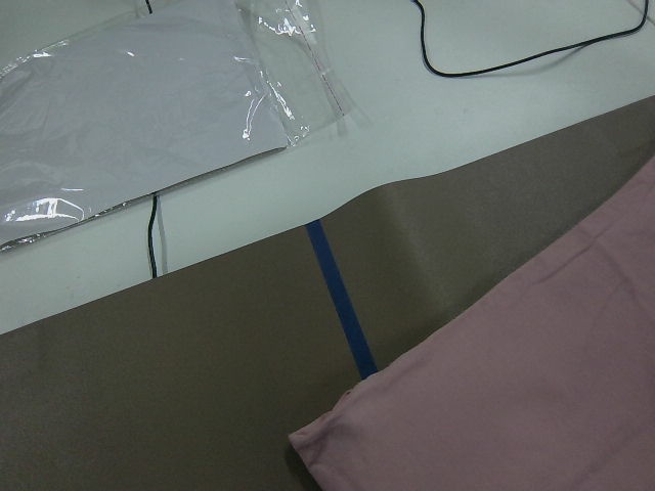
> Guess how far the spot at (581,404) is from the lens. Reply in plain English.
I'd say 242 mm.
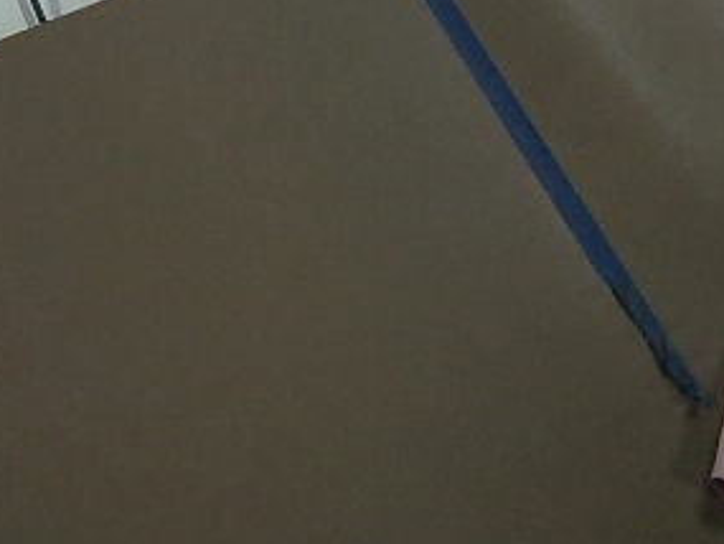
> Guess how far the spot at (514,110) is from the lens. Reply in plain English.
I'd say 454 mm.
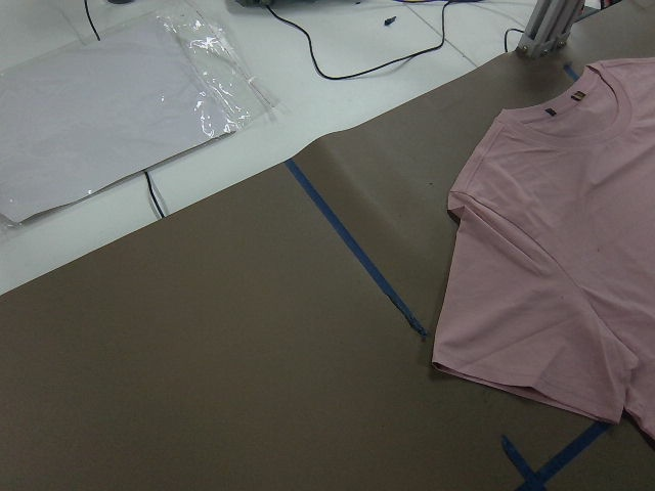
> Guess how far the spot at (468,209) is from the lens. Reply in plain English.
I'd say 508 mm.
